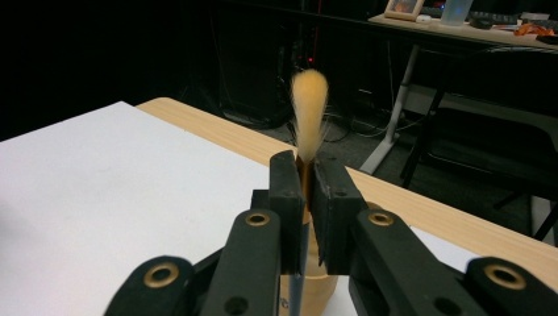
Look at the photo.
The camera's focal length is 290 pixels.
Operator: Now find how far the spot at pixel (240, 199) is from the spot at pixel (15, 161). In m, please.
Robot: Approximately 0.354 m.
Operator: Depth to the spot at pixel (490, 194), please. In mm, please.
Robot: About 1419 mm.
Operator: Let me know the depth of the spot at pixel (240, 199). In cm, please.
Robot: Close to 38.5 cm.
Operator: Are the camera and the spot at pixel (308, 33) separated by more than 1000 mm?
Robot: yes
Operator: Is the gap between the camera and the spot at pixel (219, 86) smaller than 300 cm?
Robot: yes
